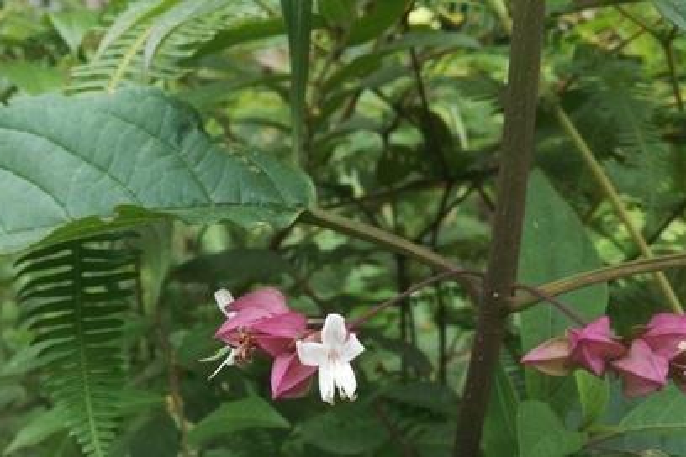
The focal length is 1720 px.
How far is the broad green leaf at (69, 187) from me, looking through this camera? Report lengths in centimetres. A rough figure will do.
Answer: 54 cm
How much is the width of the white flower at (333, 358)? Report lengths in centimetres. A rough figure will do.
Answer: 2 cm
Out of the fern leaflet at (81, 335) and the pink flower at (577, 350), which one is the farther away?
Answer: the fern leaflet
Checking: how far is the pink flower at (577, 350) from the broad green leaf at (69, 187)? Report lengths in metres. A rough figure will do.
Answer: 0.16 m
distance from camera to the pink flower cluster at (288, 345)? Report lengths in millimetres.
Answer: 523 mm
